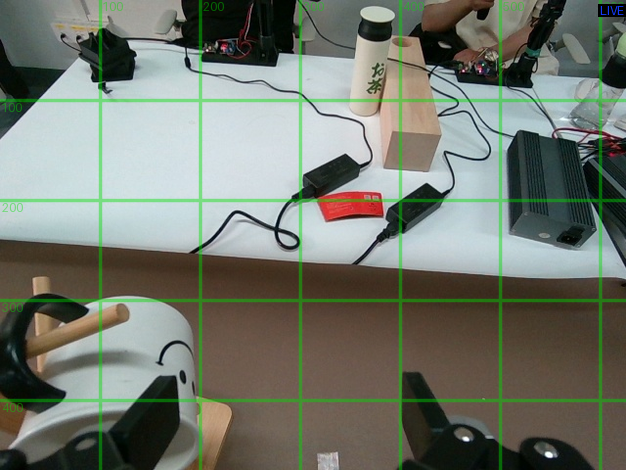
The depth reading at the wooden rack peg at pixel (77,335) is 7.1 in.
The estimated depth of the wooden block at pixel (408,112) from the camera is 29.1 in.
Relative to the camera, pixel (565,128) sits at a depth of 35.3 in.
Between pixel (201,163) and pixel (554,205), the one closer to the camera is pixel (554,205).
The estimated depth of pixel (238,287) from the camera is 22.5 in.
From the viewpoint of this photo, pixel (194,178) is 28.5 in away.
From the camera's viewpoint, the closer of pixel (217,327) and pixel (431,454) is pixel (431,454).
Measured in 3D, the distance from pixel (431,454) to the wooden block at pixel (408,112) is 28.7 in.
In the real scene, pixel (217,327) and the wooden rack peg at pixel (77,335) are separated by 14.2 in, point to point.
